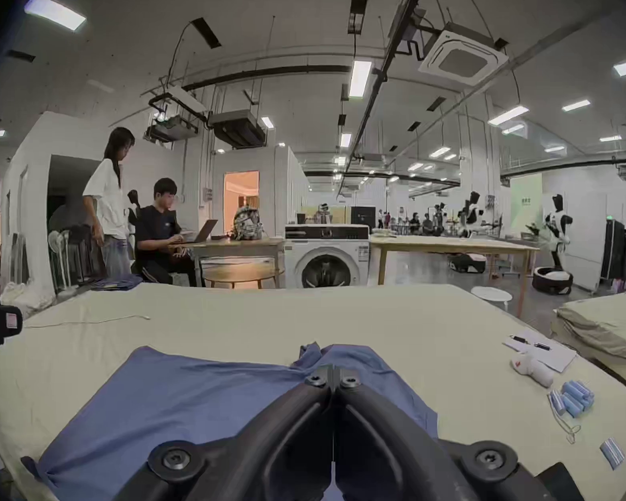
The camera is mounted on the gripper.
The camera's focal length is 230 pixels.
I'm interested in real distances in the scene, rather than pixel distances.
the point at (246, 155) → the point at (520, 308) length:
7.14m
the point at (177, 178) to the point at (463, 216) straight line:
7.40m
nearer the camera, the point at (463, 216) or the point at (152, 274):
the point at (152, 274)
the point at (152, 274)–the point at (455, 114) distance:
8.17m
the point at (238, 119) z-depth:
4.73m
the point at (520, 308) camera range:
1.59m
the point at (246, 155) depth value:
6.32m
depth at the point at (455, 114):
5.35m
